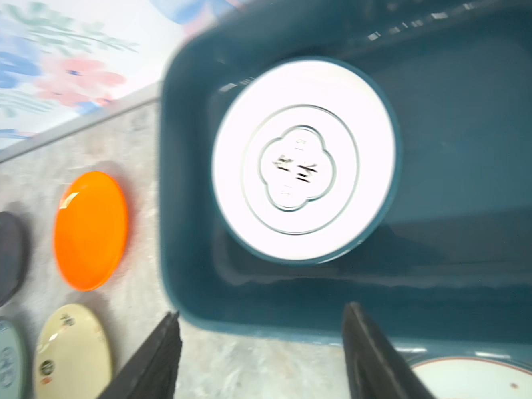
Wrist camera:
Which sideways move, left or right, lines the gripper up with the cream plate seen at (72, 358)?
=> left
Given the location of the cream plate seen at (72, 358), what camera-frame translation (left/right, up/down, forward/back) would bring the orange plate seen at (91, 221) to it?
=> left by 1cm / down by 18cm / back by 2cm
